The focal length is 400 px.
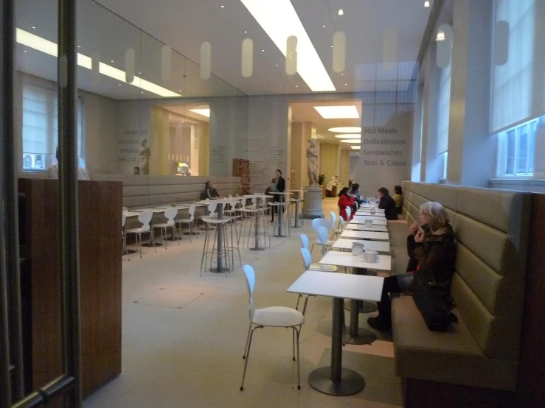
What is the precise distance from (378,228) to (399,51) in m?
5.82

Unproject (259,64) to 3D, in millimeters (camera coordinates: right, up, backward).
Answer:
(-373, 3926, -11359)

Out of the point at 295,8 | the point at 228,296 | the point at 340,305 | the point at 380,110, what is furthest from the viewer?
the point at 380,110

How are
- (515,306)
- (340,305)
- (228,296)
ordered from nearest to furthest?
1. (515,306)
2. (340,305)
3. (228,296)

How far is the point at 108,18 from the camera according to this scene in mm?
8148

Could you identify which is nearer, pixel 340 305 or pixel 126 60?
pixel 340 305

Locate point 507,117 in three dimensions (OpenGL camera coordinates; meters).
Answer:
(2.51, 0.92, -4.31)

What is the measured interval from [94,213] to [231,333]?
173 cm

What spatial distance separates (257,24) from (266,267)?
5.22 metres

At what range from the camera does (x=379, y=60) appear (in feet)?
35.3

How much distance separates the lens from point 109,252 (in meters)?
2.85

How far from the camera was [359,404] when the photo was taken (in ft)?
8.61

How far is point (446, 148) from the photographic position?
7.93 metres

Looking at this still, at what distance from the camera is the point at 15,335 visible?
82cm

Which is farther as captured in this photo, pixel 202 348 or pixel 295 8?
pixel 295 8

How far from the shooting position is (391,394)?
277 centimetres

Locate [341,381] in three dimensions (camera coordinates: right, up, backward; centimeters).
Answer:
(49, -127, -288)

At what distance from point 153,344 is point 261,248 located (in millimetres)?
4703

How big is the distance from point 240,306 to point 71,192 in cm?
390

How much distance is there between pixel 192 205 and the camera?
29.9 feet

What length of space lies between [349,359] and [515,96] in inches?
121

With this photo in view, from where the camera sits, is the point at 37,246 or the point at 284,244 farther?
the point at 284,244

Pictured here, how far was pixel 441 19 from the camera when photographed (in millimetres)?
7629
